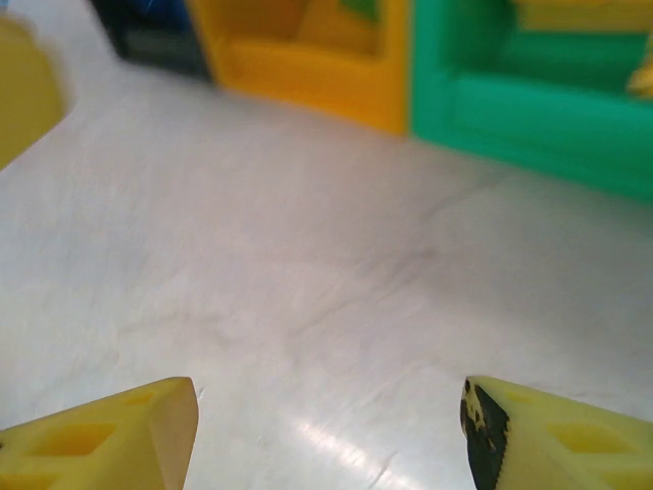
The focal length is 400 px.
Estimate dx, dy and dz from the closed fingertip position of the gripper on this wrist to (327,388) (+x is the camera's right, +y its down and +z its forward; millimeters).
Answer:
(1, 35, 104)

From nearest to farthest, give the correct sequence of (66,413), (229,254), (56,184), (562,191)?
(66,413), (562,191), (229,254), (56,184)

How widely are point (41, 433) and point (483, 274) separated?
0.154 meters

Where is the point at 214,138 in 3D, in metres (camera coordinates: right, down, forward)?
(-0.072, -0.072, 0.268)

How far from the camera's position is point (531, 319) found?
15.6 cm

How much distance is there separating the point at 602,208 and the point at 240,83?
7.00 inches

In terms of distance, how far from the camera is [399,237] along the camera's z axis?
18.9 centimetres

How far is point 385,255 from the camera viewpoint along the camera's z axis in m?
0.192

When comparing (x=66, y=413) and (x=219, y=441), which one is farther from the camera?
(x=219, y=441)

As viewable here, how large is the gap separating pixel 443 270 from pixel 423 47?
9.0cm

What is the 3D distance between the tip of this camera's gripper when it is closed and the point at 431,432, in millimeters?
98

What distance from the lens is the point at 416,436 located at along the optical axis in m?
0.171

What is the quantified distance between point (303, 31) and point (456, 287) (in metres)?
0.168

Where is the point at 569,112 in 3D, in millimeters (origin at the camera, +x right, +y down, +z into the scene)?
(78, -42, 125)

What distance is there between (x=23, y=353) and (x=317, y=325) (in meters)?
0.313

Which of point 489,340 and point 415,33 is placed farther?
point 489,340

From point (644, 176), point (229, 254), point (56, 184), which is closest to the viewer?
point (644, 176)

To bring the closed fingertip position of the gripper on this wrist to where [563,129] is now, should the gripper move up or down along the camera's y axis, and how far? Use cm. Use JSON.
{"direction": "up", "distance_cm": 7.3}

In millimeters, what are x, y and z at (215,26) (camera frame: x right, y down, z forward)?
(-53, -110, 198)

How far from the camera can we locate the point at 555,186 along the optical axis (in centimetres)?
15.8

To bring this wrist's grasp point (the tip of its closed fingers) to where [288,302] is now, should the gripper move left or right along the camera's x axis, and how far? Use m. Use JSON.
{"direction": "left", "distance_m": 0.020}

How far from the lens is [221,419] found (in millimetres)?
229

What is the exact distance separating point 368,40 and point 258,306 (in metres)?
0.156

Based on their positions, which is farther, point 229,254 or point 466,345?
point 229,254

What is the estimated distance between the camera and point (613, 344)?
14.1 centimetres

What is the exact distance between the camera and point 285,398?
209mm

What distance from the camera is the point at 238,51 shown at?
0.659 ft
